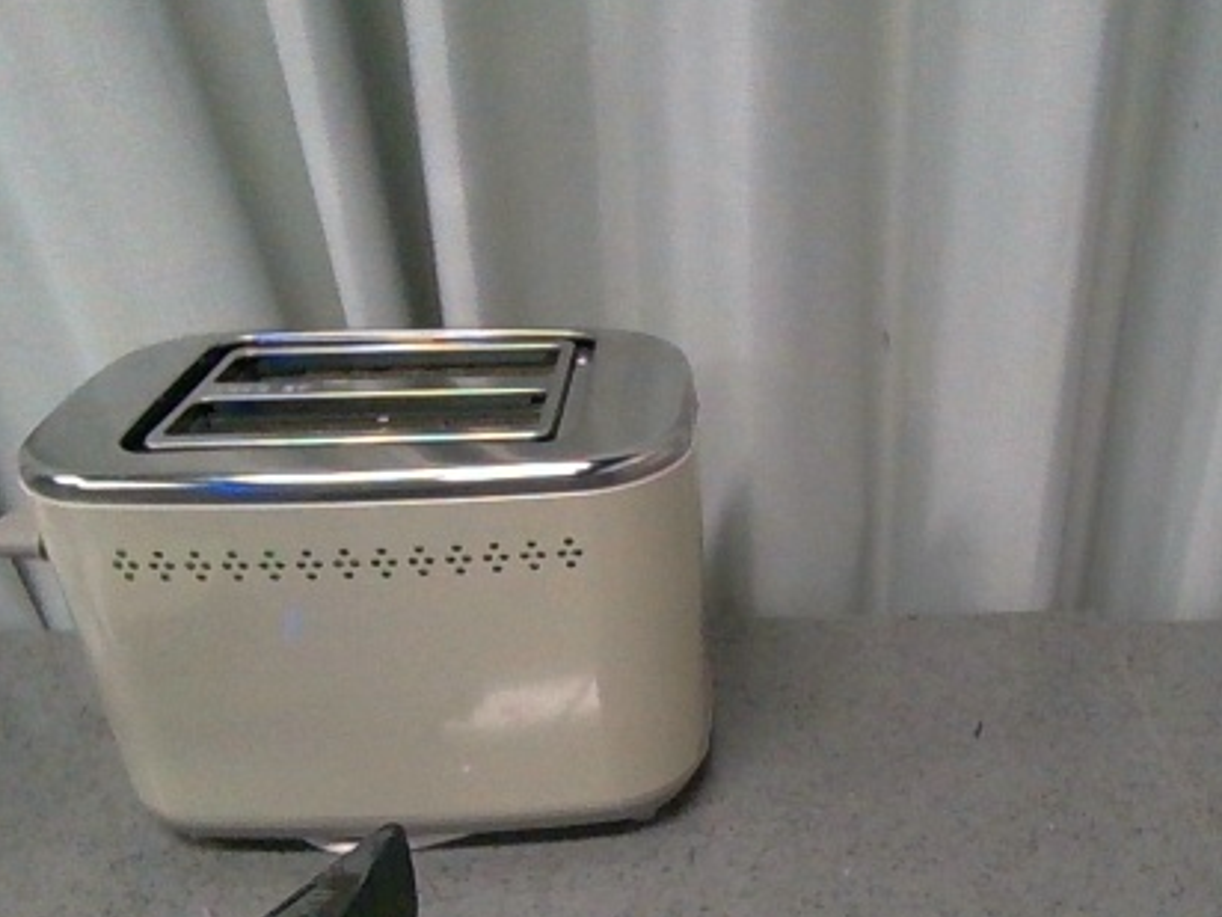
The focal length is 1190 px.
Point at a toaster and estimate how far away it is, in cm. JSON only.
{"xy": [384, 571], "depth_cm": 42.9}
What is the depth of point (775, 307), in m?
0.60
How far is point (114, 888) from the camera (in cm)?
48.8
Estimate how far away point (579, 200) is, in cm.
61.4
